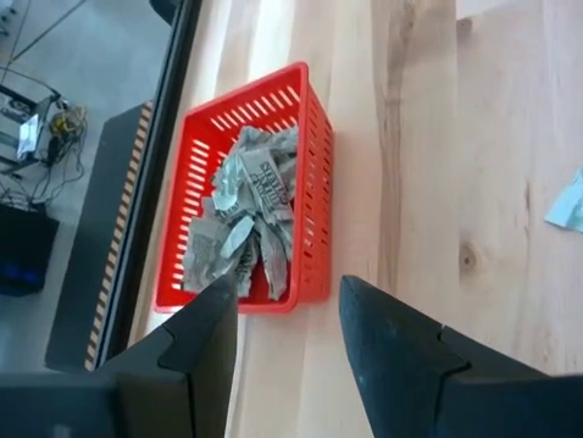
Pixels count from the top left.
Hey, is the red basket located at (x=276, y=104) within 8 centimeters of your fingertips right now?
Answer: no
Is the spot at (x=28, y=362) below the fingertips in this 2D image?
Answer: yes
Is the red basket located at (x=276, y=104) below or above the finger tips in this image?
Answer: above
